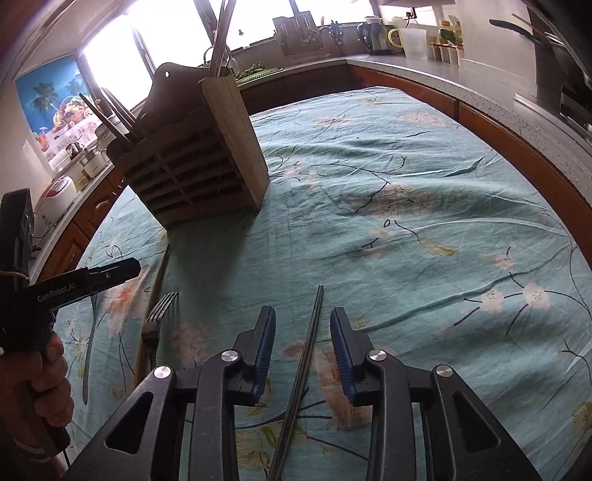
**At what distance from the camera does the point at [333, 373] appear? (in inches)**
The point at [333, 373] sits about 4.4 in away.

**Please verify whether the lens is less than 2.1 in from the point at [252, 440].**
no

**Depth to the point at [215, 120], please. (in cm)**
It's roughly 14.7 cm from the lens.

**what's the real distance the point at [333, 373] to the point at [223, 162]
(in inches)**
Looks like 7.1 in.

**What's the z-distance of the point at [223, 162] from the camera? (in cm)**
Roughly 17.9 cm from the viewpoint.

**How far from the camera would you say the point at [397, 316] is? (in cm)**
Its depth is about 12.0 cm.

